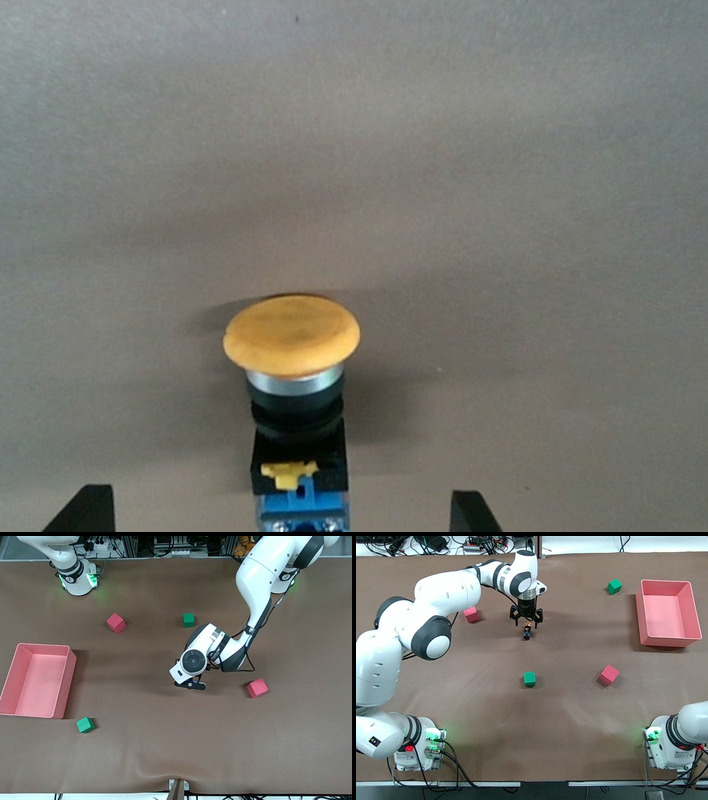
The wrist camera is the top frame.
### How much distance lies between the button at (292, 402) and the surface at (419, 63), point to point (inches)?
Roughly 3.8 inches.

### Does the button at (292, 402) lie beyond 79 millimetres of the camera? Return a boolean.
true

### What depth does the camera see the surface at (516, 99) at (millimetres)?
The camera is 158 millimetres from the surface at (516, 99).

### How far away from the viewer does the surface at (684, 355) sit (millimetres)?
195 millimetres.

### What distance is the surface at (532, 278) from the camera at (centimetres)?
Roughly 18.0 centimetres.

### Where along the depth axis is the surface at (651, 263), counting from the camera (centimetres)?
I'd say 18.0 centimetres.

